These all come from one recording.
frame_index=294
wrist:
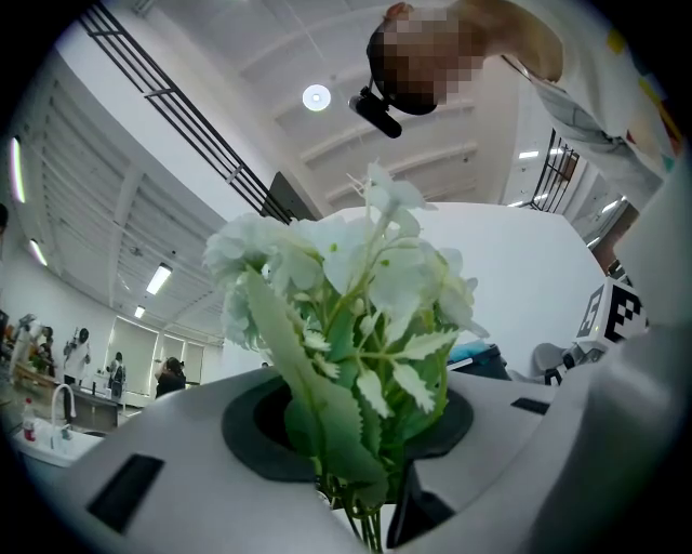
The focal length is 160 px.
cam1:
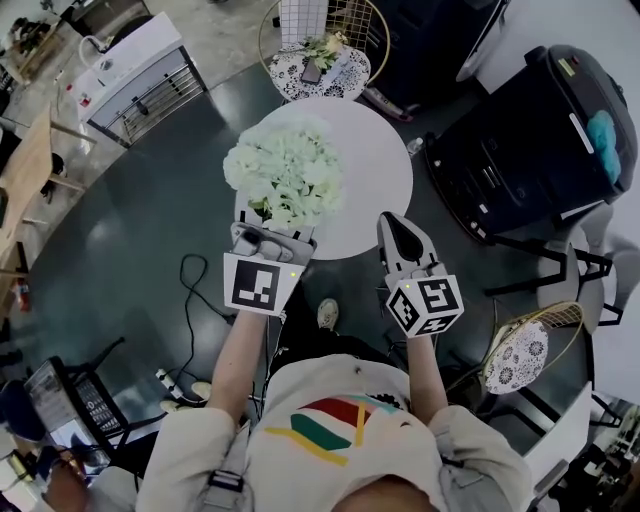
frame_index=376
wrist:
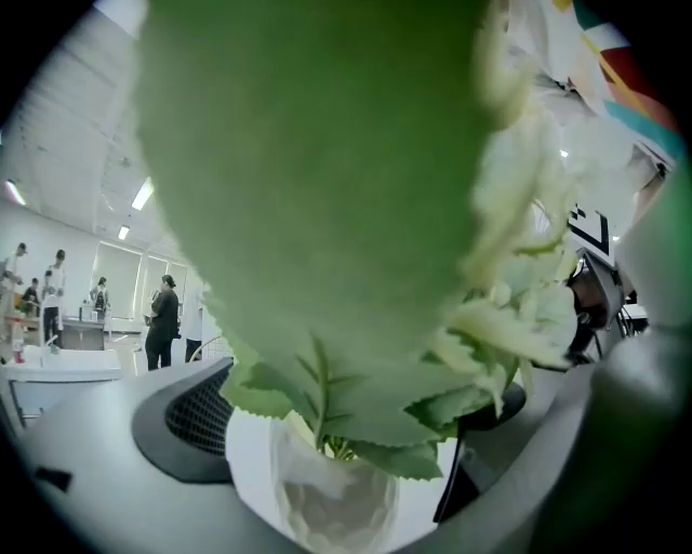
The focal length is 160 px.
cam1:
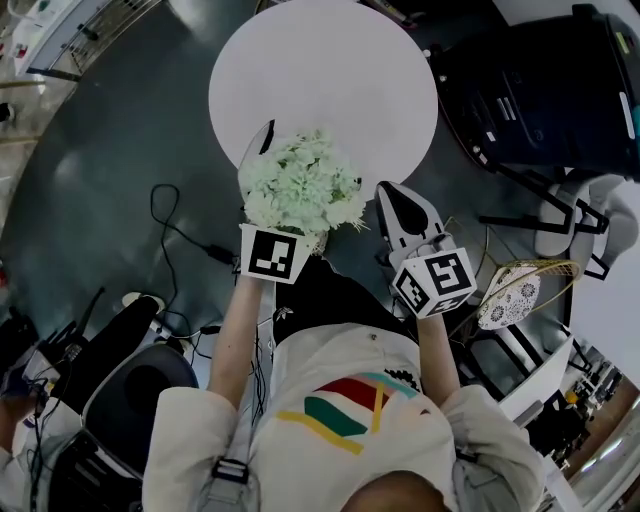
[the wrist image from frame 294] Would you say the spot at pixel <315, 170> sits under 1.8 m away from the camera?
no
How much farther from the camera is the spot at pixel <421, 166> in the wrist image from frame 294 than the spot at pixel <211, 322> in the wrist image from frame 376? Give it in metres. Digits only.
3.48
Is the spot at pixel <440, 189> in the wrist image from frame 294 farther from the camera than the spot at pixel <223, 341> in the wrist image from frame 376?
yes
